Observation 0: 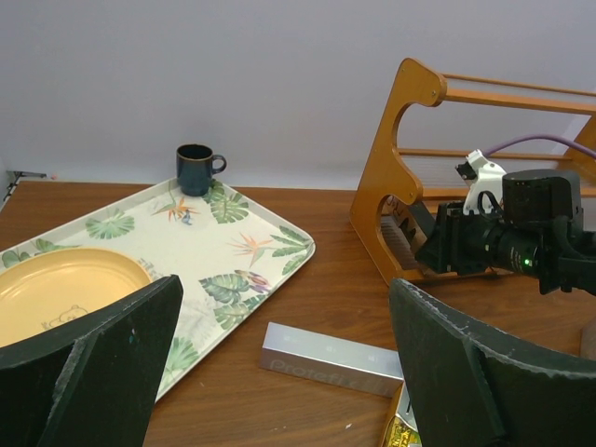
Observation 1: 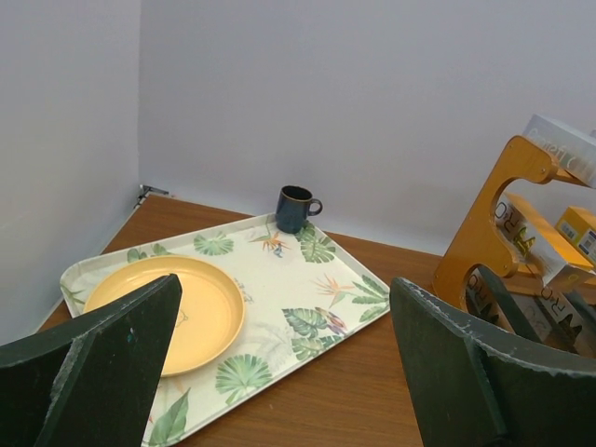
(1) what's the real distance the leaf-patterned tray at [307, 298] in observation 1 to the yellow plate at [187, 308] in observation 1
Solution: around 19 cm
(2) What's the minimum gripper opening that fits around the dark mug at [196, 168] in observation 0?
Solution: around 8 cm
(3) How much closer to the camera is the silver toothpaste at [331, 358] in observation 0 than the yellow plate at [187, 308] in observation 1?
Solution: 8 cm
